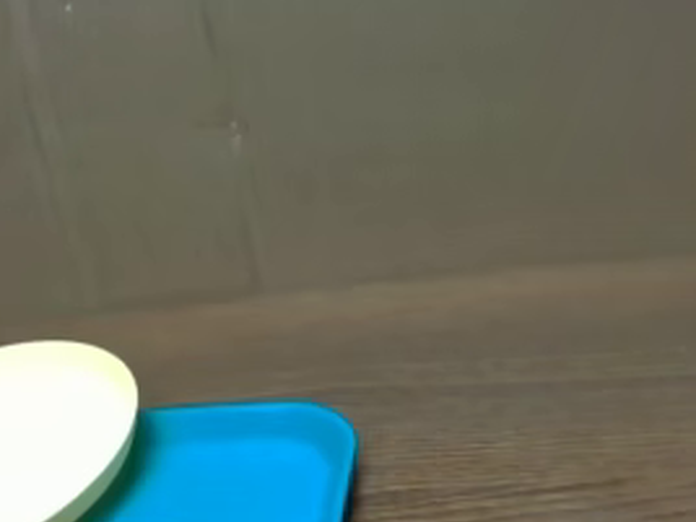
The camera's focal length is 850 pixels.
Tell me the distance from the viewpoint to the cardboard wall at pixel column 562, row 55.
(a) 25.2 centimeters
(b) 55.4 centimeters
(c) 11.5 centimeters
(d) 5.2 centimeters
b
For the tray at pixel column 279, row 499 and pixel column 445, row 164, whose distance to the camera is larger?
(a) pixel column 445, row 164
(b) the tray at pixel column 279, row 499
a
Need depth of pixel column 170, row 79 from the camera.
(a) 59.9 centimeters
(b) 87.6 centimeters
a
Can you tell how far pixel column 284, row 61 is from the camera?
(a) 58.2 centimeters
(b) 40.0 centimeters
a
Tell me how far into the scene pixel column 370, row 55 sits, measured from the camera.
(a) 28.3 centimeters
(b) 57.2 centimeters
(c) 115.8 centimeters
b
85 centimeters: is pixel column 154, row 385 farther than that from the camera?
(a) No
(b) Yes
a
